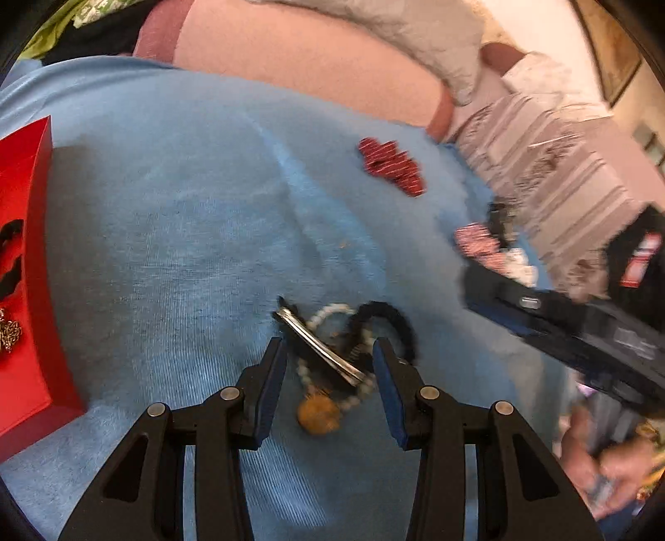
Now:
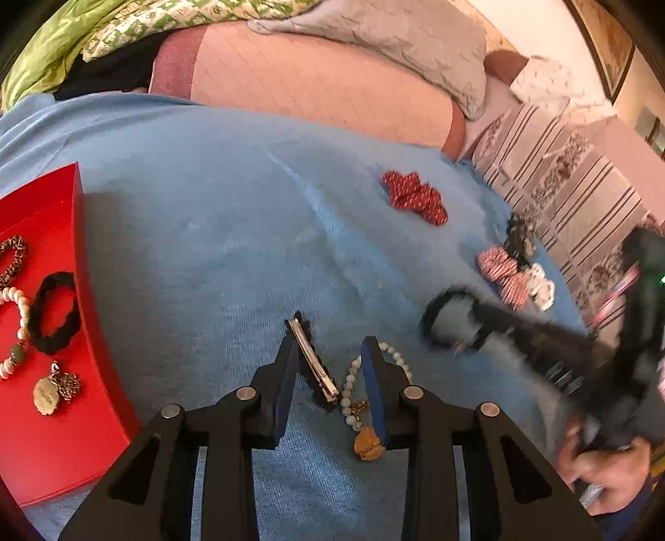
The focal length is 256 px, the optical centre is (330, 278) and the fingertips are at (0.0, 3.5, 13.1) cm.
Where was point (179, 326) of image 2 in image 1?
[119, 272]
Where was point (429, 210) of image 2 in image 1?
[405, 179]
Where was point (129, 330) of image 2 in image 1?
[72, 276]
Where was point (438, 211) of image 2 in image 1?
[414, 181]
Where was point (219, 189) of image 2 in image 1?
[184, 142]
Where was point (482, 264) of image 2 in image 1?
[459, 238]
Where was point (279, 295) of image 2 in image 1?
[227, 245]
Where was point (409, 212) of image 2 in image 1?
[383, 178]
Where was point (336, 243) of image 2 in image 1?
[299, 199]
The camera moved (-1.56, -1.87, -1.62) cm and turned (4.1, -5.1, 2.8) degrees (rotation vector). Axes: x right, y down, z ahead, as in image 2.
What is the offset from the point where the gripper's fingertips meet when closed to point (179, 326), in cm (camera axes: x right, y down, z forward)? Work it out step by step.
Match in image 1: (119, 272)
Lens distortion: too large to triangulate
Estimated depth ≈ 13.2 cm
Right of the camera ≈ -9.1 cm
Down from the camera ≈ 2.9 cm
From the fingertips = (right, down, depth) - fingertips = (-9.1, 2.9, 13.2) - (0.0, 3.5, 13.1) = (-9.1, -0.6, 0.1) cm
Between the fingers? no
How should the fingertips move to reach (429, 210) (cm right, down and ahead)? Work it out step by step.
Match in image 1: (405, 179)
Lens distortion: too large to triangulate
Estimated depth ≈ 30.7 cm
Right of the camera ≈ 12.8 cm
Down from the camera ≈ -8.7 cm
From the fingertips = (right, down, depth) - fingertips = (12.8, -8.7, 30.7) - (0.0, 3.5, 13.1) = (12.8, -12.2, 17.6) cm
Between the fingers? no
